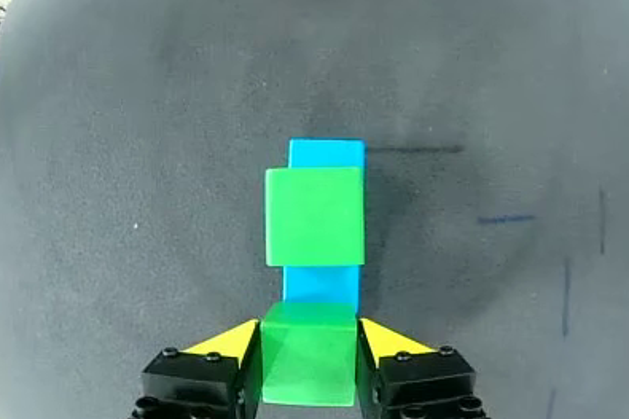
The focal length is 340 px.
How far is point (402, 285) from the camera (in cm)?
15.5
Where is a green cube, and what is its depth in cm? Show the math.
Position in the image: (312, 204)
Edge pixels: (315, 168), (315, 265)
Span in the image = 265 - 168 = 97 px
Actual span ≈ 2.9 cm
Distance from the camera = focal length * actual span / span in the image = 340 * 2.9 / 97 = 10.2 cm
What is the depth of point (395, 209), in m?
0.16
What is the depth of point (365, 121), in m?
0.16
